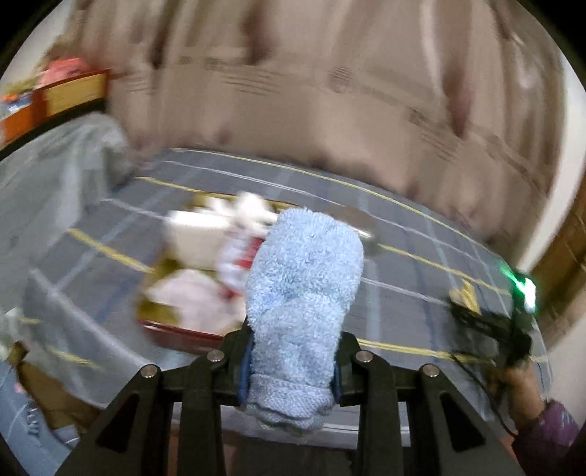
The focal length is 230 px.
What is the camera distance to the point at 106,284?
216mm

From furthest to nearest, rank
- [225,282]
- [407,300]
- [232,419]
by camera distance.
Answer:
[407,300], [225,282], [232,419]

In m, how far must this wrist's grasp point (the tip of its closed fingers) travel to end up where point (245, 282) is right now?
0.11

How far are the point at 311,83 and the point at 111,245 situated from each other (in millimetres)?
525

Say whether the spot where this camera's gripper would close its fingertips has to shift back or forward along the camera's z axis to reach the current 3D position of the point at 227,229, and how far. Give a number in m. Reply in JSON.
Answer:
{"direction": "forward", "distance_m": 0.120}

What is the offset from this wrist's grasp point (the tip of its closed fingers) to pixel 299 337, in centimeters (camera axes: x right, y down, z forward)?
(0.4, -0.3, -5.0)

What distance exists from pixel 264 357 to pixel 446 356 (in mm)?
300

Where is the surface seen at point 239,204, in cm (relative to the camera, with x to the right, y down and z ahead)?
(-6.9, -6.7, 30.3)

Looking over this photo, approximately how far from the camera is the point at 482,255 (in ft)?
1.66

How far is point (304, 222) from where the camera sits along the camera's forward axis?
0.11 m

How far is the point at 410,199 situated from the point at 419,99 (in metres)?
0.30

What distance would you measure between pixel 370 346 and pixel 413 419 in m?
0.20

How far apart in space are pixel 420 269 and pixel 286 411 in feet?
1.31

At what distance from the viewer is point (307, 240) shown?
10.4 cm

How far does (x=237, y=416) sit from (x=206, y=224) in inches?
7.92

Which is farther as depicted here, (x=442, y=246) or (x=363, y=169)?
(x=363, y=169)

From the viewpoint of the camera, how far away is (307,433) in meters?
0.07

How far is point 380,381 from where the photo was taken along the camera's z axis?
61mm

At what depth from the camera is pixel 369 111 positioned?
0.45 meters

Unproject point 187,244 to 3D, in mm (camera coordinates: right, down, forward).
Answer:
(-120, -10, 247)

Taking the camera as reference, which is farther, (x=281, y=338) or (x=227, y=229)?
(x=227, y=229)

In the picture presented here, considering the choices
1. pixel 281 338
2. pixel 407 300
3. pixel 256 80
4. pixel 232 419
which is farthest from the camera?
pixel 256 80

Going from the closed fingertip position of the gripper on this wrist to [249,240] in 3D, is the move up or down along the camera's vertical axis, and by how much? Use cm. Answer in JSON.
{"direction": "up", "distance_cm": 5.0}

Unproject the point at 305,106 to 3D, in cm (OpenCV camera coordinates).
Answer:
(4.1, -35.4, 46.1)

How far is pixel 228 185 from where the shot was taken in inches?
17.85

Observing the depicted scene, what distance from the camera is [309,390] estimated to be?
0.07 meters

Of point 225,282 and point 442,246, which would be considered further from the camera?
point 442,246
